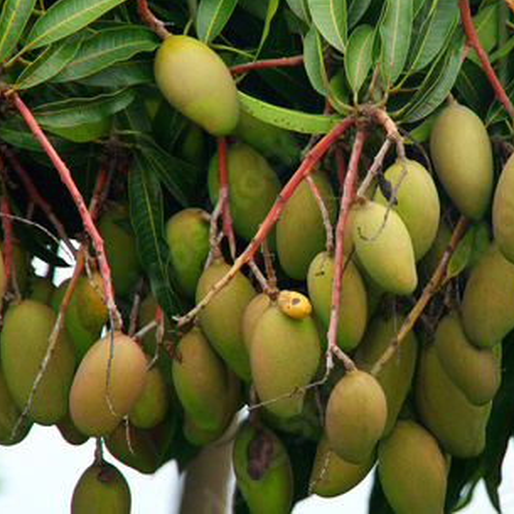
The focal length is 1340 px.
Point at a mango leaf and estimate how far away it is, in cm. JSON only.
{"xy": [150, 231], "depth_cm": 122.3}
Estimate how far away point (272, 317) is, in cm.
112.7
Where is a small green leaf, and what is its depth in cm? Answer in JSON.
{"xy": [219, 2], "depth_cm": 120.3}
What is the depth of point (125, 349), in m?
1.14
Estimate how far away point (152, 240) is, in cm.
121.9
